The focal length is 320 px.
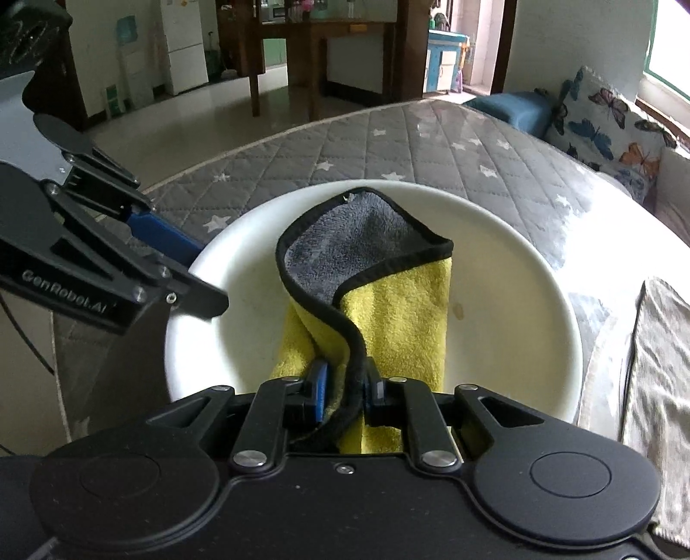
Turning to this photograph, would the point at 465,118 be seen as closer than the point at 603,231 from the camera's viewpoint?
No

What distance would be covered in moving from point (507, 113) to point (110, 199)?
48.51 inches

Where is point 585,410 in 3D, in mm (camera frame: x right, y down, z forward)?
(156, 82, 155)

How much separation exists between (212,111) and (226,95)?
0.51 meters

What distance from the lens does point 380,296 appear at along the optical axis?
0.550 ft

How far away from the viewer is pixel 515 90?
4.661ft

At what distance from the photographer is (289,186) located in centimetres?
30.7

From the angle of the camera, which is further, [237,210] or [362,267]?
[237,210]

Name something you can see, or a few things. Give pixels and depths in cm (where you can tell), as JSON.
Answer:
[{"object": "grey towel", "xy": [660, 387]}, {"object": "wide white bowl", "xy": [517, 267], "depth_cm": 18.8}, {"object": "yellow cloth", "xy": [400, 301], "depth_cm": 16.7}]

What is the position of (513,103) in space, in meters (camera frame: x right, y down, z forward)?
(0.668, -0.723, 1.011)

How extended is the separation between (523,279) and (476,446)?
0.15 m

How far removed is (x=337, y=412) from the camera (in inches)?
4.05

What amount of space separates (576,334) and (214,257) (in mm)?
216

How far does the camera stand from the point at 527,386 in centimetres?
14.7

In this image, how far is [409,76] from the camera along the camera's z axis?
2000 millimetres

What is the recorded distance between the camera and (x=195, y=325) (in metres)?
0.16

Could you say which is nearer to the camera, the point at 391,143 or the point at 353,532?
the point at 353,532

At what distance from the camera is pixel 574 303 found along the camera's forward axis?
0.21m
